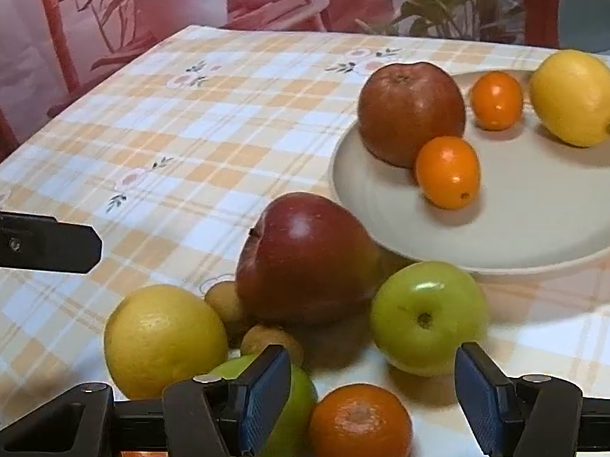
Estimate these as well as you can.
Between the claim that the mandarin at pixel (360, 434) is further left than the lemon and the claim that the lemon is further left than the mandarin at pixel (360, 434), which is correct, the first claim or the second claim? Format: JSON
=> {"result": "the first claim"}
An arm moving in from the image's right side grabs the first object it reaches horizontally. Which is it, the red apple at pixel (306, 260) or the lemon? Format: JSON
=> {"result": "the lemon"}
Someone named the side of the green apple at pixel (429, 317) that the red apple at pixel (306, 260) is on and got it right. Which side did they name, left or right? Format: JSON
=> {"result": "left"}
Which direction, left or right, would you tug the beige plate at pixel (539, 232) to get it nearer the middle of the image? Format: JSON
=> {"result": "left"}
